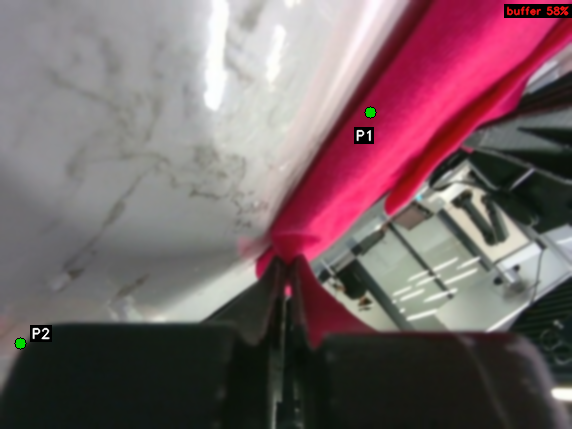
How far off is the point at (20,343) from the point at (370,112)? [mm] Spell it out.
eighty-six millimetres
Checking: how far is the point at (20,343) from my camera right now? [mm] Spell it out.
sixty-four millimetres
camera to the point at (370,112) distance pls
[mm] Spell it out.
eighty-two millimetres
